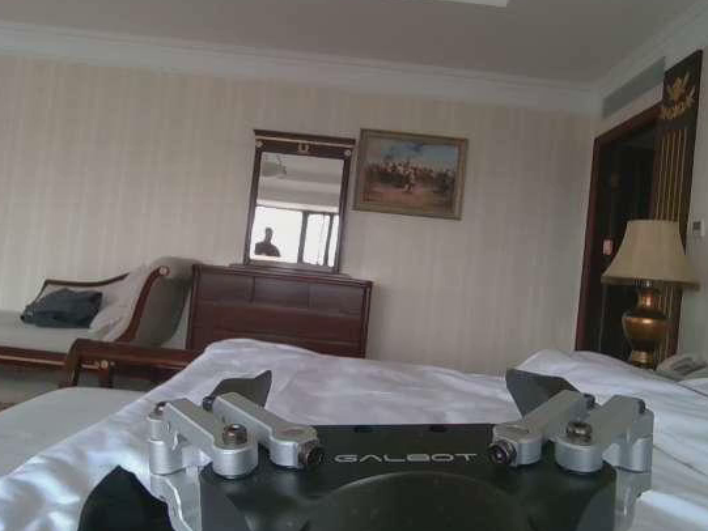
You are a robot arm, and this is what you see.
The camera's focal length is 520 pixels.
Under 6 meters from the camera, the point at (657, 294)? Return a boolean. true
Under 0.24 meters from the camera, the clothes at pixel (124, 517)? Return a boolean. false
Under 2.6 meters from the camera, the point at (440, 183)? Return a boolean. false
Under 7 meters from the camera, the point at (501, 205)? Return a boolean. true
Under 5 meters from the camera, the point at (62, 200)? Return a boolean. true
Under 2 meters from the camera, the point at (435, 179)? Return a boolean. false
